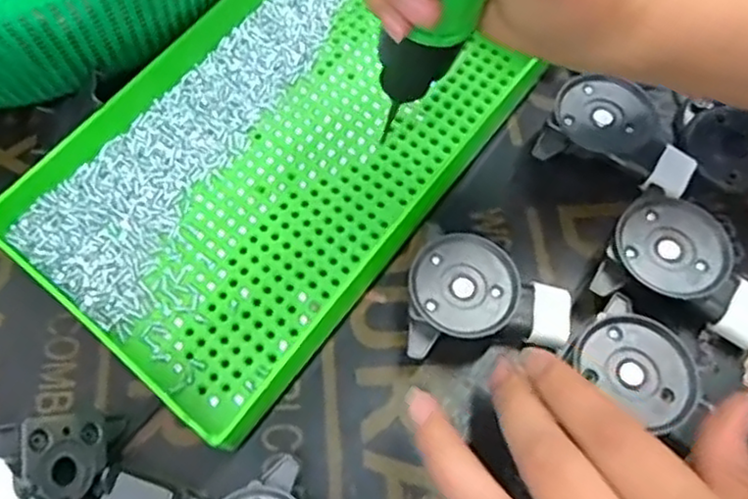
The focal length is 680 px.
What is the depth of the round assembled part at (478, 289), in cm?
28.4
